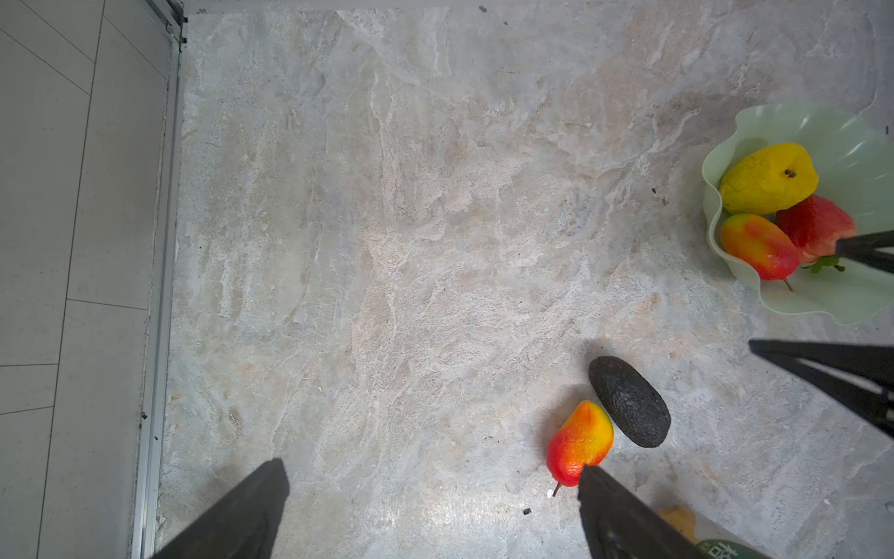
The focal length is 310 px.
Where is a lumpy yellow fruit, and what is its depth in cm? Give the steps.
Location: (774, 177)
Edges: (755, 152), (778, 210)
Apparent size = √((778 − 755)² + (210 − 152)²) = 62 px
True size ≈ 6.7 cm
Depth = focal length × true size / apparent size = 310 × 6.7 / 62 = 33.5 cm
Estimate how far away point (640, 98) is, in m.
0.40
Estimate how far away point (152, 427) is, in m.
0.35
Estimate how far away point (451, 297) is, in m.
0.36
